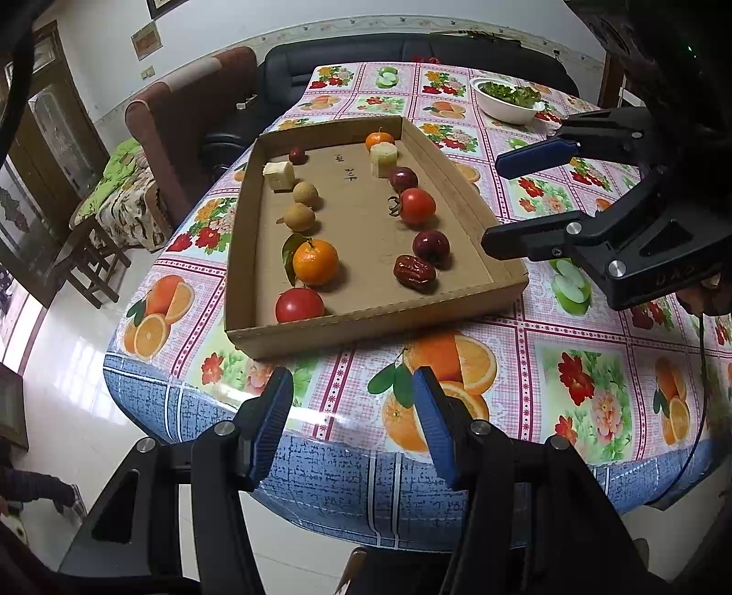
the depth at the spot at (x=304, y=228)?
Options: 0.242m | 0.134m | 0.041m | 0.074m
0.242m
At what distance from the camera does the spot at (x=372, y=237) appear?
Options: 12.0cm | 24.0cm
24.0cm
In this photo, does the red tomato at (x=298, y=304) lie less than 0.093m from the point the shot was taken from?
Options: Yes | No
No
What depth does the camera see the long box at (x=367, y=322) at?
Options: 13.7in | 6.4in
6.4in
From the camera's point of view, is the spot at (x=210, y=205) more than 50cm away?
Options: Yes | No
No
